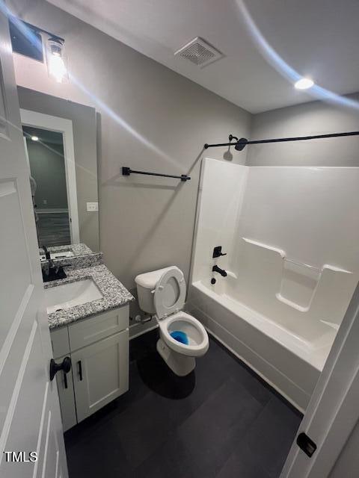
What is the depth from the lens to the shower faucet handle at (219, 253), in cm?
238.9
